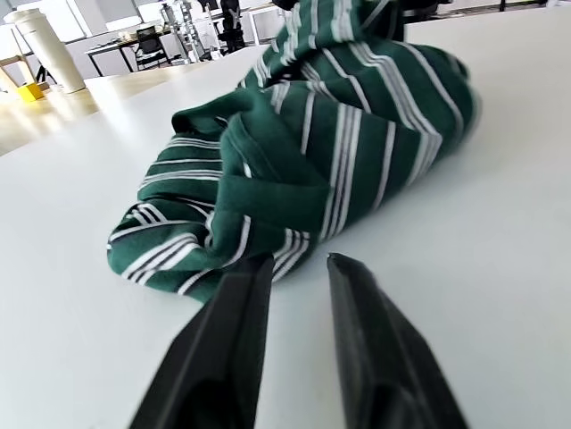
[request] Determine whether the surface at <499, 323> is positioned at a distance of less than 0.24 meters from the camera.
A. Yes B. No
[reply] A
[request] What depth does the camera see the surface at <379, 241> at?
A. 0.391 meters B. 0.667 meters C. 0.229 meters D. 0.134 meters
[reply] D
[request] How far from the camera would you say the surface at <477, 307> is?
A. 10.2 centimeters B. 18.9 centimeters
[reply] A
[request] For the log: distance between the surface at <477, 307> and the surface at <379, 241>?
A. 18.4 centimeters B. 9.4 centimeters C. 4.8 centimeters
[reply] C
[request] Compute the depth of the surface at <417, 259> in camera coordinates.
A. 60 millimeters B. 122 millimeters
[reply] B
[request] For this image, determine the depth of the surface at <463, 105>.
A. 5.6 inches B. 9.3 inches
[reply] A
